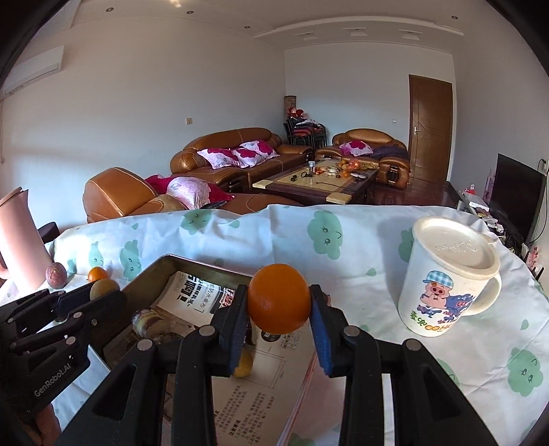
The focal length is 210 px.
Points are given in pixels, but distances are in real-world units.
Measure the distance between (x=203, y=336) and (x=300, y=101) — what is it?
4.779 m

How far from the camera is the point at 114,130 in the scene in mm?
1579

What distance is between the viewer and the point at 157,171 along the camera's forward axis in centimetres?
223.2

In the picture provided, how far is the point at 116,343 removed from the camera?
6.17 inches

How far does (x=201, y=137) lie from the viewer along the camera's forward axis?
2493 millimetres

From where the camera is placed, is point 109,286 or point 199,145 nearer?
point 109,286

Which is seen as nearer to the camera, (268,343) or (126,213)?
(268,343)

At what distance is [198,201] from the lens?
49.79 inches

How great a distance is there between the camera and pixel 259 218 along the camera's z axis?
0.893 feet

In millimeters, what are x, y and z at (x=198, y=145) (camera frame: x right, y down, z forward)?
(-1004, -1168, 2396)

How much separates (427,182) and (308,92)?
9.921ft

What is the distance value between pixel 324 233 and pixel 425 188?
3849mm

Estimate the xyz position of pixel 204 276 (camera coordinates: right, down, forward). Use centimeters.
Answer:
(-8.3, 4.5, 22.9)

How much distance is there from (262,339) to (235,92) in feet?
12.093

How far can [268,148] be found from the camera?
2.985 m

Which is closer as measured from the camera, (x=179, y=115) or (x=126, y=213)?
(x=126, y=213)

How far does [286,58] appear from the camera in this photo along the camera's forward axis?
11.205ft

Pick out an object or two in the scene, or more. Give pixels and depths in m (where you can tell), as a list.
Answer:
- tray (205, 266): 0.213 m
- pink kettle (19, 240)
- white lidded mug (450, 274): 0.118 m
- orange (279, 297): 0.099 m
